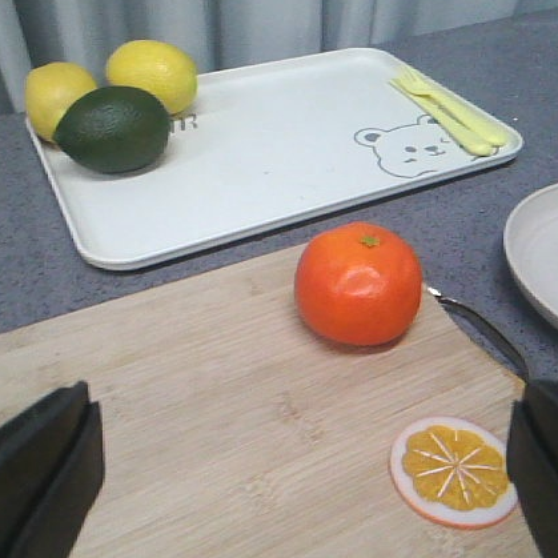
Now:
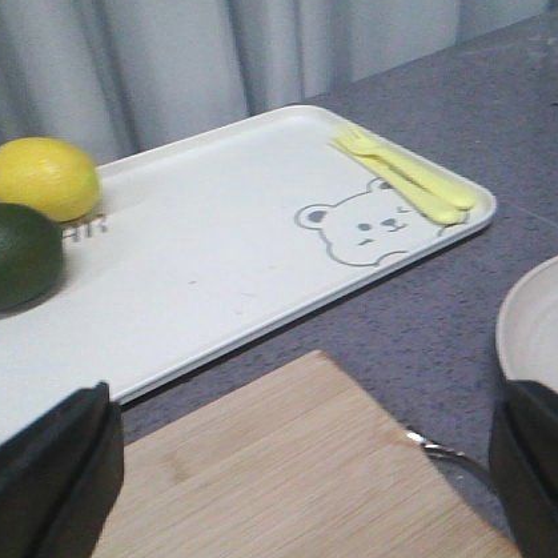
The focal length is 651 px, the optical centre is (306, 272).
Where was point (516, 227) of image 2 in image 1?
[535, 165]
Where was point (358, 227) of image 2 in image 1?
[405, 149]
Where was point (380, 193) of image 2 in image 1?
[427, 126]
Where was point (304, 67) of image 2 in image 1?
[373, 16]
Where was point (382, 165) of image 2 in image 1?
[432, 104]
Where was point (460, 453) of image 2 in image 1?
[462, 304]
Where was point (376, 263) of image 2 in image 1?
[416, 176]
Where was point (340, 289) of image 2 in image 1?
[385, 189]
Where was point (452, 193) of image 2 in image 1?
[487, 132]
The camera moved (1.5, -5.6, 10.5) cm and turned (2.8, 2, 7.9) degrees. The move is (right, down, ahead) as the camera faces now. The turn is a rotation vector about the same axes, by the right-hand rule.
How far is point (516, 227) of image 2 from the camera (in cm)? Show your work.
In image 1: (535, 165)
Lens distortion: small
With the camera's turn undone = (535, 165) rotated by (-2.8, -2, -7.9) degrees = (494, 170)
Shift in y = 170 - 227 = -57 px
Pixels from centre = 170 - 272 = -102 px
Depth = (focal length × move down - pixels from centre × move ahead) / shift = (651 × (-5.6) - (-102) × 10.5) / (-57) = (-3645.6 - (-1071)) / (-57) = -2574.6 / (-57) = 45.2 cm
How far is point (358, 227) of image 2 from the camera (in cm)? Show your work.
In image 1: (405, 149)
Lens distortion: small
With the camera's turn undone = (405, 149) rotated by (-2.8, -2, -7.9) degrees = (366, 171)
Shift in y = 171 - 227 = -56 px
Pixels from centre = 171 - 272 = -101 px
Depth = (focal length × move down - pixels from centre × move ahead) / shift = (651 × (-5.6) - (-101) × 10.5) / (-56) = (-3645.6 - (-1060.5)) / (-56) = -2585.1 / (-56) = 46.2 cm
